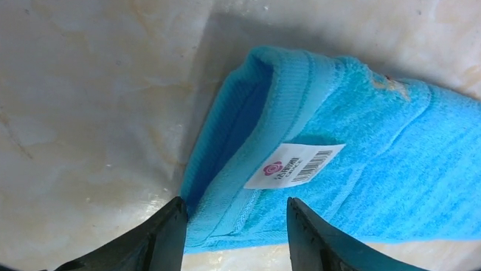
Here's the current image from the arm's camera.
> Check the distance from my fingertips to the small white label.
roughly 3.5 centimeters
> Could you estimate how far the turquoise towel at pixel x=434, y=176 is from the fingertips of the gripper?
Around 16.1 centimeters to the turquoise towel.
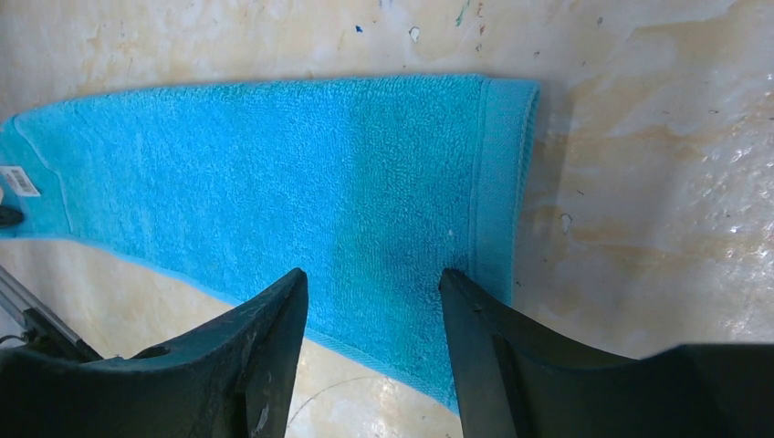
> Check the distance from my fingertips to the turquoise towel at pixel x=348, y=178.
roughly 4.3 centimeters
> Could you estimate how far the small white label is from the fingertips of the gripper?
Around 42.5 centimeters to the small white label.
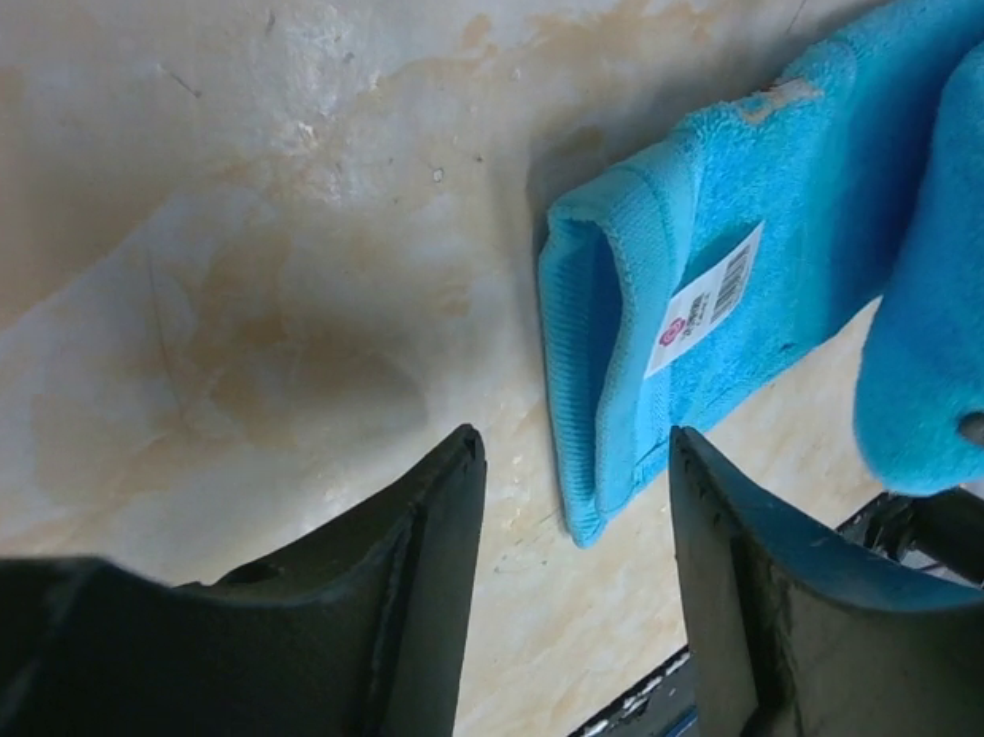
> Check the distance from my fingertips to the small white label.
roughly 5.5 centimeters
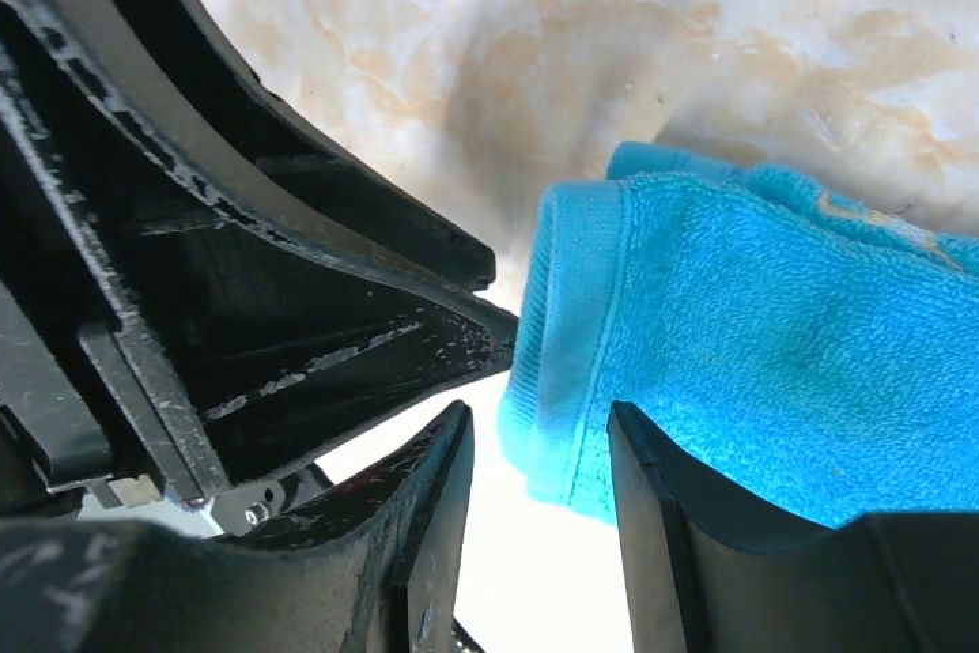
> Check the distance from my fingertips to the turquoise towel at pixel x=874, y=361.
roughly 7.7 centimeters
